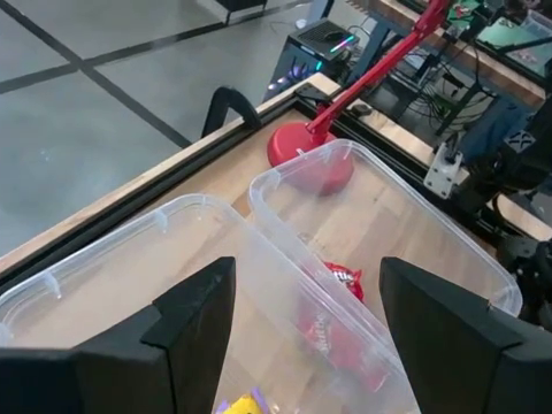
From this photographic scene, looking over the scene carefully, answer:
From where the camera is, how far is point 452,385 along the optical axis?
71mm

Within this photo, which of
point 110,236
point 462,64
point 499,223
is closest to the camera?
point 110,236

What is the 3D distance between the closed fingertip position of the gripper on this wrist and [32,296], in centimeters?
19.6

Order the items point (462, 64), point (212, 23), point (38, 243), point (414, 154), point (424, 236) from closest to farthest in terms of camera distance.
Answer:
point (38, 243) → point (424, 236) → point (414, 154) → point (462, 64) → point (212, 23)

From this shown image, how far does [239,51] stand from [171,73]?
640mm

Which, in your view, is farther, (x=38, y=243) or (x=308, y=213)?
(x=308, y=213)

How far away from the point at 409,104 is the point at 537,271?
7.352 ft

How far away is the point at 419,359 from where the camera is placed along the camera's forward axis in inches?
3.29

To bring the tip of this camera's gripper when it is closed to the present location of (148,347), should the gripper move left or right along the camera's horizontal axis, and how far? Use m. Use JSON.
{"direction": "left", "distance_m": 0.031}

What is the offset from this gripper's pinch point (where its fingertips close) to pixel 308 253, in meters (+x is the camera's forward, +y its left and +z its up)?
(0.189, -0.015, -0.017)

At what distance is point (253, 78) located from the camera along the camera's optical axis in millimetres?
2425

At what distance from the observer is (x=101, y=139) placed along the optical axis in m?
1.648

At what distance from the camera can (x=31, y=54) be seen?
184.6 cm

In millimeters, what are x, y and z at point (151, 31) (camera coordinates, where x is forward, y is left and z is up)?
(2369, 791, 1113)

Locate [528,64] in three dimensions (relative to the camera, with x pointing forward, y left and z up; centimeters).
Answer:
(144.9, -99.7, 56.1)

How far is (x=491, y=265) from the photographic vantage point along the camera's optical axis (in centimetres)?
37.8

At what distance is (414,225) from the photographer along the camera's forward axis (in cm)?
42.1

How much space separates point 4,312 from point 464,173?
0.766 metres

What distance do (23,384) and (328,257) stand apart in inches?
19.10

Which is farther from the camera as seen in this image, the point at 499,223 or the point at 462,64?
the point at 462,64

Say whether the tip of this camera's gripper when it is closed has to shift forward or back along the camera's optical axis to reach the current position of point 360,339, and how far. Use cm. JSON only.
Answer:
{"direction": "forward", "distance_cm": 17.3}

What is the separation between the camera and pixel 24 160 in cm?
145.0

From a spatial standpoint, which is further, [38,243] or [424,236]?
[424,236]

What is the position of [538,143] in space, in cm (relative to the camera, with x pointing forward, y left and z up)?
(53.5, -38.4, 9.3)

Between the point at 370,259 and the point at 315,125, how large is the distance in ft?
0.734

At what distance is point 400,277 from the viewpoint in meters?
0.092

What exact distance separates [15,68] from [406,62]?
7.661ft
